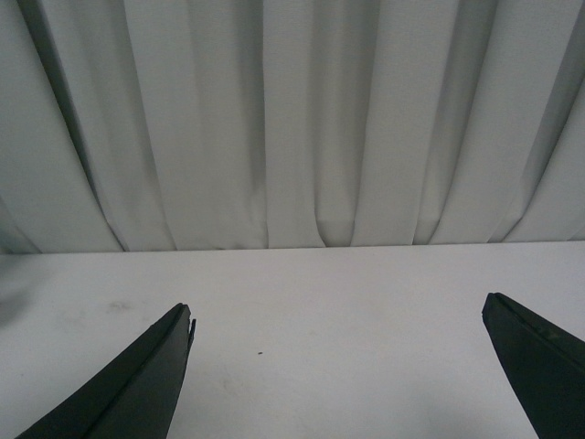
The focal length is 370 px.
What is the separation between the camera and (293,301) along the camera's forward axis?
0.484 metres

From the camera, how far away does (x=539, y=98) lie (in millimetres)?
422

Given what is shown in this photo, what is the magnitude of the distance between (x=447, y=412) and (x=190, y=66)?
0.447 meters

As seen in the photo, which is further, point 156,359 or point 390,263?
point 390,263

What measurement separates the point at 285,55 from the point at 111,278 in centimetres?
39.4

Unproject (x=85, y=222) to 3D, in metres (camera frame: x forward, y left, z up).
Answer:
(0.543, 0.312, 0.002)

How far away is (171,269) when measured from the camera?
54.7 cm

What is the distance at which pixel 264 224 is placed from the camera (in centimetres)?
55.4

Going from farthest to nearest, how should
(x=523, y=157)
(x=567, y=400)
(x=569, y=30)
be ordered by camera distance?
(x=523, y=157) > (x=569, y=30) > (x=567, y=400)

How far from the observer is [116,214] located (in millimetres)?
531

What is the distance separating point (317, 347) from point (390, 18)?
0.367 m

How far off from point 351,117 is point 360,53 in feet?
0.244

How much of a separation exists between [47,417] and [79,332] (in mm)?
455

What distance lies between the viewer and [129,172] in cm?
49.1

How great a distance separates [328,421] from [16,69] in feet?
1.667

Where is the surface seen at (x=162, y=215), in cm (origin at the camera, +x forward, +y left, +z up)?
(54.1, 19.4, 1.3)

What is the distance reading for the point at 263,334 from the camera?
0.436 metres

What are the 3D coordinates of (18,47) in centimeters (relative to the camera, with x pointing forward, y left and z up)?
(40.1, 30.4, 19.6)

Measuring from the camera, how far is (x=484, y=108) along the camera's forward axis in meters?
0.434

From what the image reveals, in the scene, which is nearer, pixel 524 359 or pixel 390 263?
pixel 524 359

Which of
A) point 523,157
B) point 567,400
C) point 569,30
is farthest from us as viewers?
point 523,157

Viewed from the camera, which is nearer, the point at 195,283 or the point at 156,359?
the point at 156,359

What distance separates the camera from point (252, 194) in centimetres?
51.9
